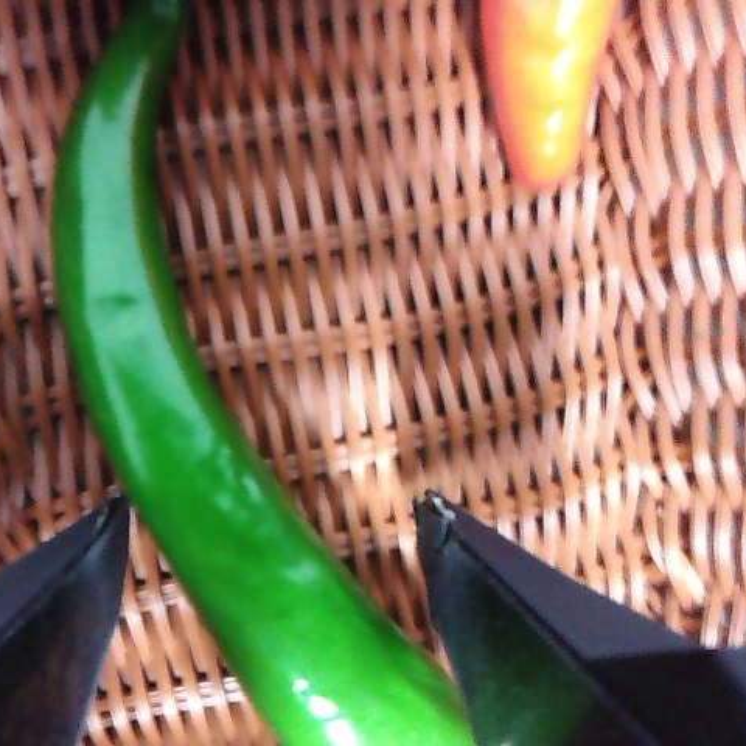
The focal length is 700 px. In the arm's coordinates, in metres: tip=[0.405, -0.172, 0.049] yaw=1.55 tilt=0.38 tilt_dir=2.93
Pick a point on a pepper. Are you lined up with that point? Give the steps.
Pepper: pixel (328, 669)
Spot straight below the gripper: (281, 543)
Error right in the picture ≈ 0.006 m
Error up in the picture ≈ -0.020 m
Picture right, in the arm's axes = (cos(yaw), sin(yaw)) = (cos(1.55), sin(1.55)) = (0.021, 1.000)
Picture up, in the arm's axes = (-sin(yaw), cos(yaw)) = (-1.000, 0.021)
Move = error right × picture right + error up × picture up = 0.006 × (0.021, 1.000) + (-0.020) × (-1.000, 0.021) = (0.020, 0.006) m
Goal = tip + move = (0.405, -0.172) + (0.020, 0.006) = (0.425, -0.166) m
Distance to move = √(0.020² + 0.006²) = 0.021 m
Lined up (within 0.02 m)? 0.021 ≥ 0.02, so no
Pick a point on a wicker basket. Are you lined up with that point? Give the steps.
Wicker basket: pixel (414, 325)
Spot straight below the gripper: (281, 543)
Error right in the picture ≈ 0.029 m
Error up in the picture ≈ 0.040 m
Picture right, in the arm's axes = (cos(yaw), sin(yaw)) = (cos(1.55), sin(1.55)) = (0.021, 1.000)
Picture up, in the arm's axes = (-sin(yaw), cos(yaw)) = (-1.000, 0.021)
Move = error right × picture right + error up × picture up = 0.029 × (0.021, 1.000) + 0.040 × (-1.000, 0.021) = (-0.039, 0.030) m
Goal = tip + move = (0.405, -0.172) + (-0.039, 0.030) = (0.366, -0.142) m
Distance to move = √((-0.039)² + 0.030²) = 0.049 m
Lined up (within 0.02 m)? 0.049 ≥ 0.02, so no
